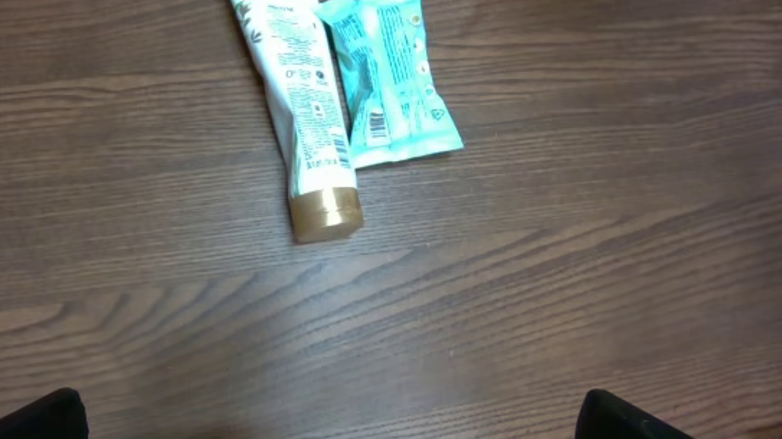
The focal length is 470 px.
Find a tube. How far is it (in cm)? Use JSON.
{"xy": [281, 25], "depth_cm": 32.9}
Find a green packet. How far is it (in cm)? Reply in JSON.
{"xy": [405, 128], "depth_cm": 34.1}
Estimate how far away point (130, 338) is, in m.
0.328
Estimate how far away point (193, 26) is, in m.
0.356
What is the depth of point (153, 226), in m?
0.337
